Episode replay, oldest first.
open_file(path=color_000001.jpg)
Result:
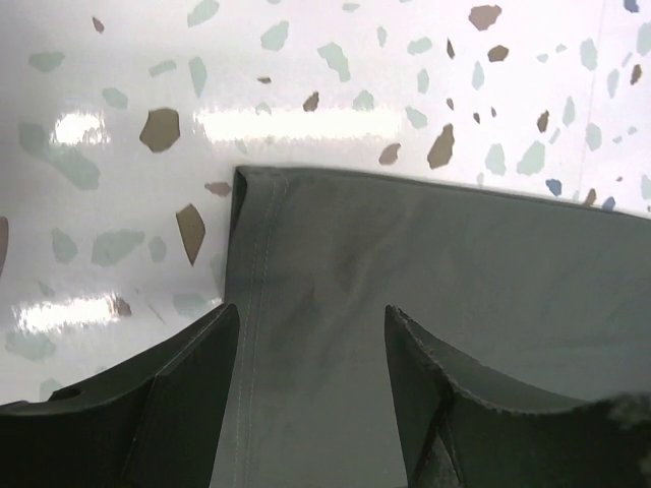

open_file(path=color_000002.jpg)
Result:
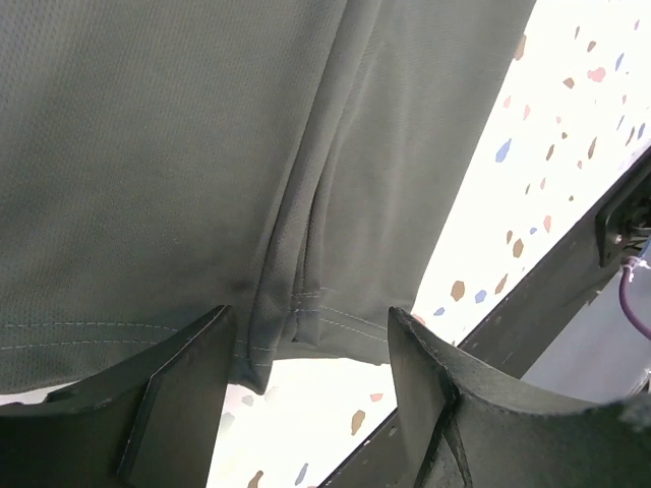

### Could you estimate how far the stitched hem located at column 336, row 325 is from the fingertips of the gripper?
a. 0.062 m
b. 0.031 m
a

